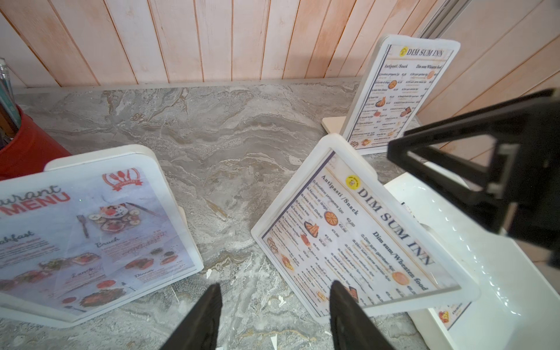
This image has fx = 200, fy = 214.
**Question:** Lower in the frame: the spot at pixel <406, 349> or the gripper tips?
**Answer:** In the frame, the spot at pixel <406, 349> appears lower than the gripper tips.

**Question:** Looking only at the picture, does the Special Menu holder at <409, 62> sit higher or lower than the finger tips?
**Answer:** The Special Menu holder at <409, 62> is higher in the picture.

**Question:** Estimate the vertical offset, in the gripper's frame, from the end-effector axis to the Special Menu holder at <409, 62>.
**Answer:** The up/down move of the end effector in its own frame that lines it up with the Special Menu holder at <409, 62> is 4.0 inches up.

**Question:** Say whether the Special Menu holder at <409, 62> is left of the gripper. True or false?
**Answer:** false

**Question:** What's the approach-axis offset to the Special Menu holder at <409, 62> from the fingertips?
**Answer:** The forward offset of the Special Menu holder at <409, 62> from the gripper's fingertips along the gripper's axis is 11.7 inches.

